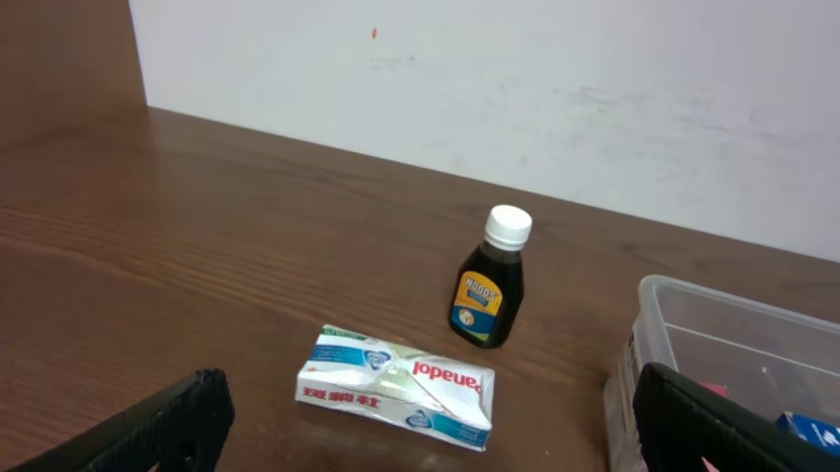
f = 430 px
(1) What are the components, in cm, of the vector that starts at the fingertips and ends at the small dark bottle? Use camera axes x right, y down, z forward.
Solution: [4.9, 0.8, 21.9]
